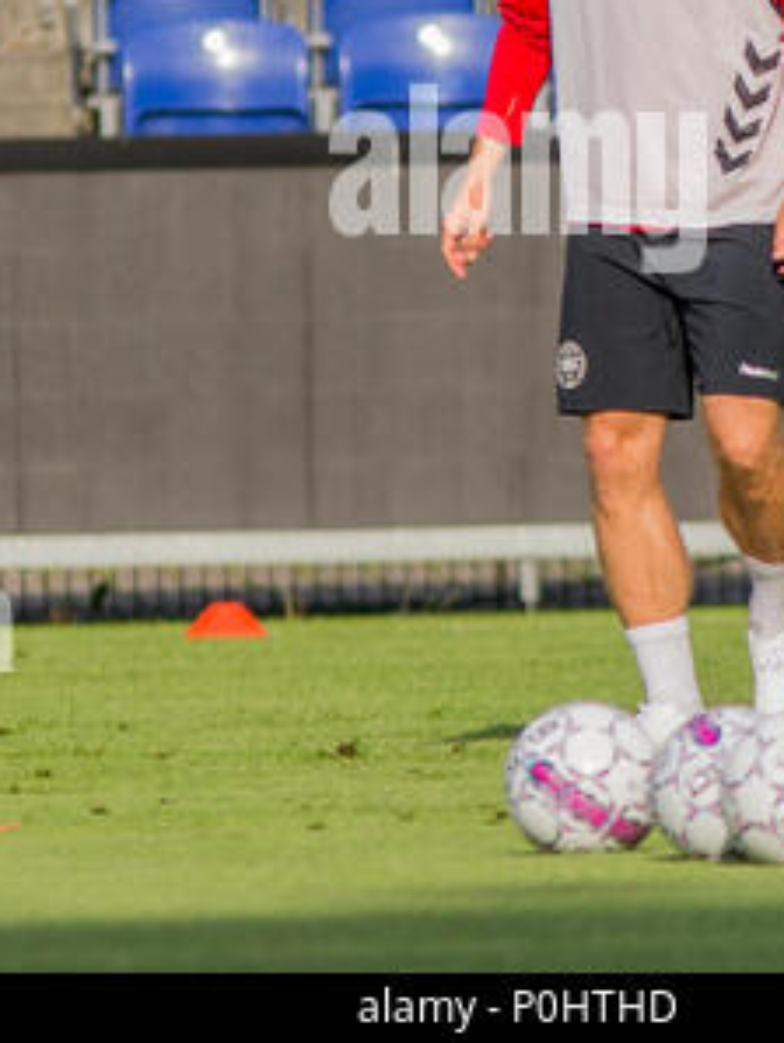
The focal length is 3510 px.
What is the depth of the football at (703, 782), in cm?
611.7
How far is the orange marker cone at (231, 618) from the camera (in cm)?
1157.8
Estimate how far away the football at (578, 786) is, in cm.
626.6
